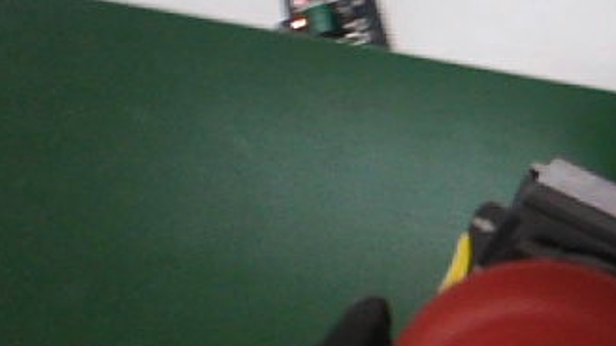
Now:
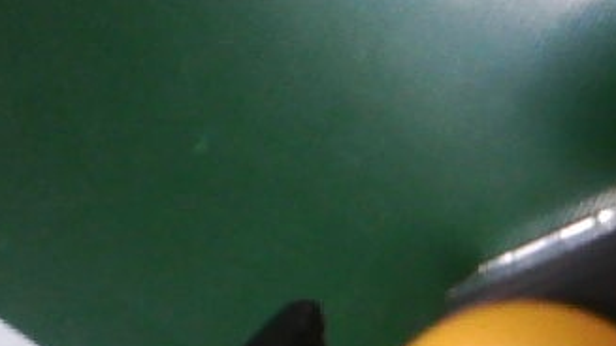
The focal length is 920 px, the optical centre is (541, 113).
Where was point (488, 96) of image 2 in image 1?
[223, 244]
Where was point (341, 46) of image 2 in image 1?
[122, 246]
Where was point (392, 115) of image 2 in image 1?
[167, 279]
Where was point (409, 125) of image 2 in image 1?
[180, 281]
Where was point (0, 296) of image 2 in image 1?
out of view
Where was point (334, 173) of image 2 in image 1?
[142, 331]
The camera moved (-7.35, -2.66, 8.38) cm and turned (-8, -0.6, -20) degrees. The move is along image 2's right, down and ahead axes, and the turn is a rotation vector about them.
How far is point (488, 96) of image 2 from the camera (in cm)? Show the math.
In image 1: (223, 244)
Lens distortion: small
Corrected for the turn = (223, 244) rotated by (8, 0.6, 20) degrees = (231, 3)
Shift in x = 231 - 488 = -257 px
Pixels from centre = 231 - 541 = -310 px
Depth = (focal length * move right - pixels from centre * move ahead) / shift = (920 * (-7.35) - (-310) * 8.38) / (-257) = (-6762 - (-2597.8)) / (-257) = -4164.2 / (-257) = 16.2 cm
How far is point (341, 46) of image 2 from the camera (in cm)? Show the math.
In image 1: (122, 246)
Lens distortion: small
Corrected for the turn = (122, 246) rotated by (8, 0.6, 20) degrees = (135, -30)
Shift in x = 135 - 341 = -206 px
Pixels from centre = 135 - 541 = -406 px
Depth = (focal length * move right - pixels from centre * move ahead) / shift = (920 * (-7.35) - (-406) * 8.38) / (-206) = (-6762 - (-3402.28)) / (-206) = -3359.72 / (-206) = 16.3 cm
